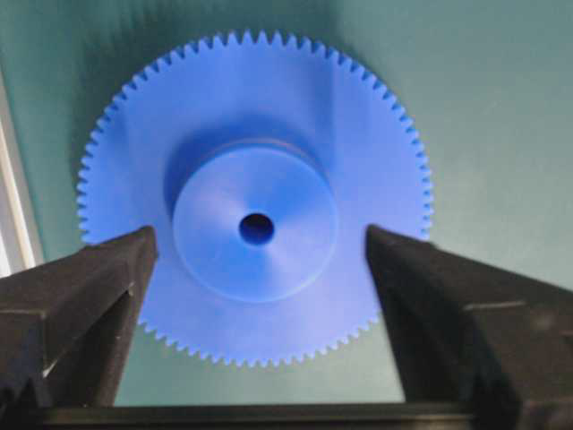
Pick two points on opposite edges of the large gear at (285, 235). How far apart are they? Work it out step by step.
True span ≈ 12.5 cm
Edges: (163, 57), (354, 335)
Apparent span = √((354 − 163)² + (335 − 57)²) = 337 px
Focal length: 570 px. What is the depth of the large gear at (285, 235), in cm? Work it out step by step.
Distance from the camera = focal length × true span ÷ apparent span = 570 × 12.5 ÷ 337 = 21.1 cm
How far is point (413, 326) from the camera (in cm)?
13.6
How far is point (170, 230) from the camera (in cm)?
20.4
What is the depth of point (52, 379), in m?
0.12
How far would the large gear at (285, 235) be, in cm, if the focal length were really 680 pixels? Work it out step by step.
Distance from the camera = focal length × true span ÷ apparent span = 680 × 12.5 ÷ 337 = 25.2 cm
